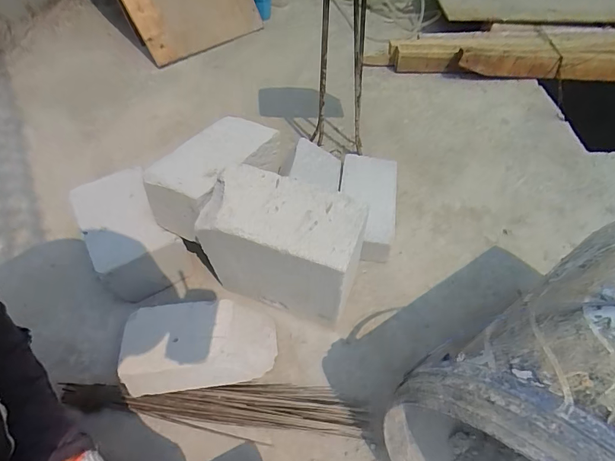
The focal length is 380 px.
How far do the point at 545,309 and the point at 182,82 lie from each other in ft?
3.659

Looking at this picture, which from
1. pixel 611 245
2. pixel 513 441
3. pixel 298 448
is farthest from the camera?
pixel 298 448

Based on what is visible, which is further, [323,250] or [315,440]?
[315,440]

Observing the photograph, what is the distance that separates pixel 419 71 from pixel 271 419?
0.914 metres

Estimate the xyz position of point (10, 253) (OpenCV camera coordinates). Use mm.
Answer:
(-540, 42, 695)

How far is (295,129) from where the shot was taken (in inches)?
37.01

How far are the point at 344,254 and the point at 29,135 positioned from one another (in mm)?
912

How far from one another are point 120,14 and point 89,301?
1.221m

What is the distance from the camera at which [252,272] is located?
52.4 centimetres

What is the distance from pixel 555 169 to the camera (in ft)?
2.543

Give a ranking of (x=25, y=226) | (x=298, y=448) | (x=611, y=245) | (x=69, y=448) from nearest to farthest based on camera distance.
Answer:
(x=69, y=448) < (x=611, y=245) < (x=298, y=448) < (x=25, y=226)

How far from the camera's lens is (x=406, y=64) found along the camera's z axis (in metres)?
1.006

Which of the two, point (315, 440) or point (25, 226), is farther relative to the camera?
point (25, 226)

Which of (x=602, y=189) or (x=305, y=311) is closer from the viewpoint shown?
(x=305, y=311)

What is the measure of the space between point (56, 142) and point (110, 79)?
0.297 meters

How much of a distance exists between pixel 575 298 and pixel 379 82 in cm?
81.3

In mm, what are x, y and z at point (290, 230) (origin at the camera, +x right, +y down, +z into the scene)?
(-19, 0, 436)

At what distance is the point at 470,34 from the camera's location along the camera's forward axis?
1017 mm

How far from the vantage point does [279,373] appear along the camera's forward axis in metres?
0.552

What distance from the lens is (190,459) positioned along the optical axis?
48.5 cm

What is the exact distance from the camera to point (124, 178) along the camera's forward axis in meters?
0.656

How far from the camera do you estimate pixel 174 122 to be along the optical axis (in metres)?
0.956

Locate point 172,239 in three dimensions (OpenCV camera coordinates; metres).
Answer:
(-0.205, 0.014, 0.580)
